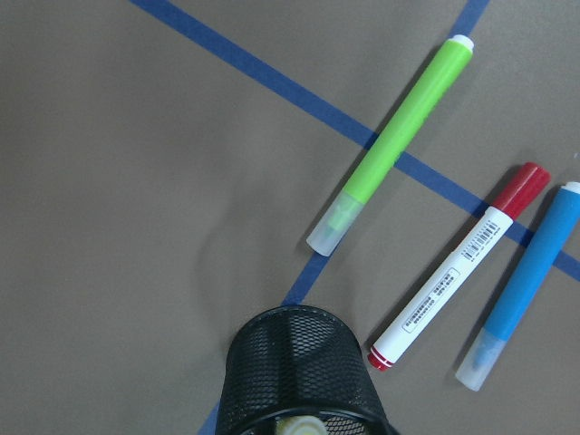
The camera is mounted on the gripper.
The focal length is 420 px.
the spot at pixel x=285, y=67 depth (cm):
22.0
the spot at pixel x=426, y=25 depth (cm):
21.9
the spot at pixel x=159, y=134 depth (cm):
22.4
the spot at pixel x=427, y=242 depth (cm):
24.4
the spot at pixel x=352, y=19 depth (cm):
21.7
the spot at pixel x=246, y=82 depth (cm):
22.1
